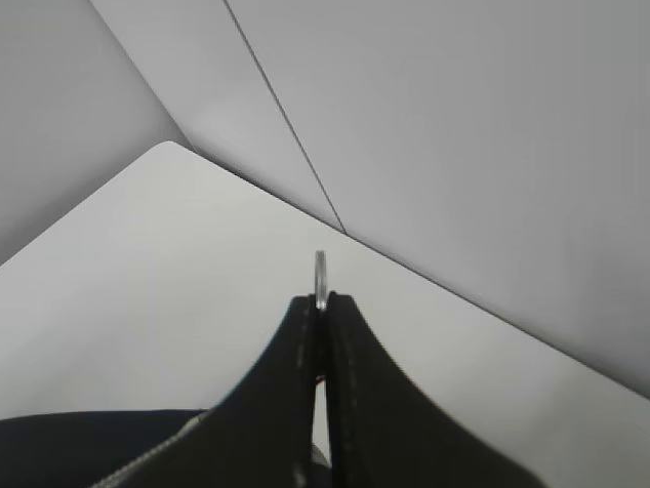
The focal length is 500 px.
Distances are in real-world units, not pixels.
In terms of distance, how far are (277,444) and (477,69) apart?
0.17 m

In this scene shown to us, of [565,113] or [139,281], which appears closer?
[565,113]

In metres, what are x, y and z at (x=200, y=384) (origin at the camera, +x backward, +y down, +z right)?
(-0.396, 0.109, -0.096)

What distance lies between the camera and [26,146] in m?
0.69

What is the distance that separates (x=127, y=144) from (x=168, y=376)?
465 millimetres

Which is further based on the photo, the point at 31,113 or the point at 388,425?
the point at 31,113

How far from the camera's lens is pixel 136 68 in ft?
2.33

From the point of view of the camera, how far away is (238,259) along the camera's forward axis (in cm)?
48.5

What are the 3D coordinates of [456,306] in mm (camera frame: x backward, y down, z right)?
(-349, 43, 91)

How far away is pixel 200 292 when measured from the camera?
47.4 cm

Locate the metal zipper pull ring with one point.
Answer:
[319, 276]

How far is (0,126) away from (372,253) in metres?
0.55

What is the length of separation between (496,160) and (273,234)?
29.8cm

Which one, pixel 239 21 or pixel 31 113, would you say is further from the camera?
pixel 31 113

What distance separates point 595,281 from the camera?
9.13 inches

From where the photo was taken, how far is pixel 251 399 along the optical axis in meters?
0.08

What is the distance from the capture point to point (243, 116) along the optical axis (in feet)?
1.51

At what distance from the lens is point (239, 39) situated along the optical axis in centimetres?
34.3
